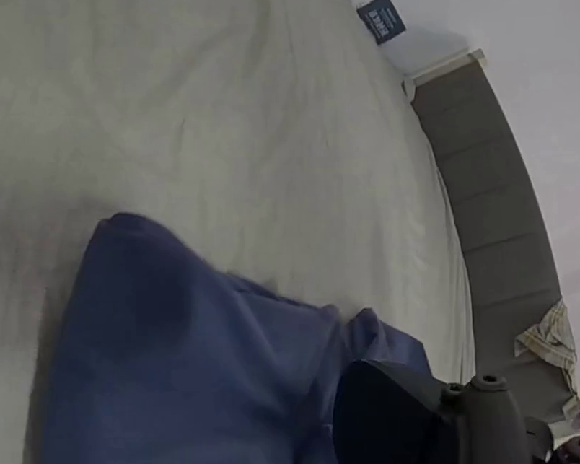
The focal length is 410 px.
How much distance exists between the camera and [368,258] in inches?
20.01

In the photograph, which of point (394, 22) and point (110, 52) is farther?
point (394, 22)

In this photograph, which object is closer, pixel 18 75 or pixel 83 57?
pixel 18 75

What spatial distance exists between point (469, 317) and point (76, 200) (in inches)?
42.16

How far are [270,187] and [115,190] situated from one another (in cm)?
15.5

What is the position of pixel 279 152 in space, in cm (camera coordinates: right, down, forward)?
(-0.8, -6.5, 34.1)

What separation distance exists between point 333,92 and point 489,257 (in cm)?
77.1

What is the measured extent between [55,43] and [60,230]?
0.092 metres

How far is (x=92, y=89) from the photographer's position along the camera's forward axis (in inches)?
6.78

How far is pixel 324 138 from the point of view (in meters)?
0.451

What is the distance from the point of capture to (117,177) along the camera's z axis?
0.178 m

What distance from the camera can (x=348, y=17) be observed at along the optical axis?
934mm

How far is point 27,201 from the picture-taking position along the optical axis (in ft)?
0.437

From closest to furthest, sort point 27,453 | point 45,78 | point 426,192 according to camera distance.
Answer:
1. point 27,453
2. point 45,78
3. point 426,192

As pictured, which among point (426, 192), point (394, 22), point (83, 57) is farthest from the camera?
point (394, 22)

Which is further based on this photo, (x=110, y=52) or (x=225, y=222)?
(x=225, y=222)

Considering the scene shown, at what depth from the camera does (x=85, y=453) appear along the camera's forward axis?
13.1 centimetres

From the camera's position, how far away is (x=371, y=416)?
0.309 ft

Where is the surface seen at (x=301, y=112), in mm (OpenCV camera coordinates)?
(16, -119, 410)

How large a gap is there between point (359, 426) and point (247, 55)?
1.019ft

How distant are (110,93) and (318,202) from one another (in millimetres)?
244

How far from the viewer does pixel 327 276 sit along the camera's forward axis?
1.251ft

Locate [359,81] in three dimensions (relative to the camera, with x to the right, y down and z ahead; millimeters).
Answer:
(138, -263, 722)
